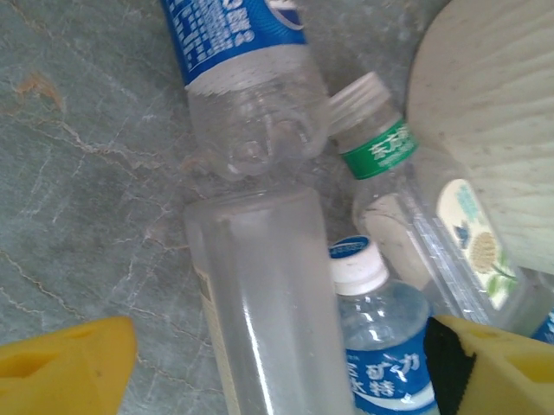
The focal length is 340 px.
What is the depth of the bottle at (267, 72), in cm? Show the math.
Real size ≈ 5.6 cm
Edge pixels: (188, 93), (314, 61)
Size in the image = √((314 − 188)² + (93 − 61)²) = 130 px
Depth = focal length × real size / size in the image = 340 × 5.6 / 130 = 14.6 cm
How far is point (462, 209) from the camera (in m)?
0.182
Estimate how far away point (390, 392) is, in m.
0.168
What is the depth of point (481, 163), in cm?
19.3
